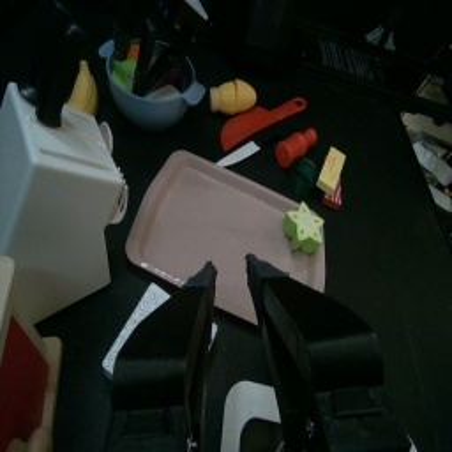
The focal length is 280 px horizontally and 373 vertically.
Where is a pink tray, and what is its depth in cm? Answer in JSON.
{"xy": [205, 221], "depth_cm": 36.7}
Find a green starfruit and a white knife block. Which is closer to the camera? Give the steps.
Green starfruit: at (304, 228), depth ≈ 36.4 cm
White knife block: at (53, 177), depth ≈ 19.6 cm
Compare the depths: 19.6 < 36.4
Answer: white knife block
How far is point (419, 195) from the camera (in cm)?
49.4
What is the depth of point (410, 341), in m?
0.347
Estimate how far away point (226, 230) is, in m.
0.368
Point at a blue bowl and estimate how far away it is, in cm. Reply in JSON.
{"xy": [152, 110], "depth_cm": 38.5}
